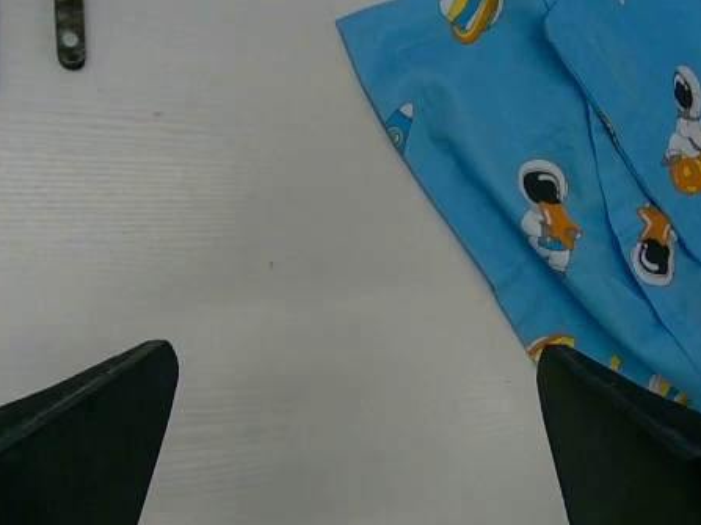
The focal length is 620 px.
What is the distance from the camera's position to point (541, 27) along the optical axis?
35.3 cm

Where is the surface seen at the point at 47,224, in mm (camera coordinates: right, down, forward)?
(-138, -17, 286)

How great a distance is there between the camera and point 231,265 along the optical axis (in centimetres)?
31.4

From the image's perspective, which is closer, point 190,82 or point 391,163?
point 190,82

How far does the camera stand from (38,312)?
0.934 ft

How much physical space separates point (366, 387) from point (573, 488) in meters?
0.223

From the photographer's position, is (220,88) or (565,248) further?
(565,248)

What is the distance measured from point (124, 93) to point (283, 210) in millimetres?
93

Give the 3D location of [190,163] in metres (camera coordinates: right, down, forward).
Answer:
(-0.078, -0.048, 0.307)

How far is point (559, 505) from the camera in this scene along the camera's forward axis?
0.386m

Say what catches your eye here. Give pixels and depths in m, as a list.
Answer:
- placemat (637, 212): 0.393 m

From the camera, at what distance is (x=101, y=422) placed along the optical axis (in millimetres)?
112

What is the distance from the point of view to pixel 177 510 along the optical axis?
12.05 inches

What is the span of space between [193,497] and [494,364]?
0.186 meters

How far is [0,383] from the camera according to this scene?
0.918 ft

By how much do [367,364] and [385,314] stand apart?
2.9cm

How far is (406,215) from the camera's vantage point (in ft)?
1.136

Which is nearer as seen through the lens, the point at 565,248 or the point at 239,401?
the point at 239,401
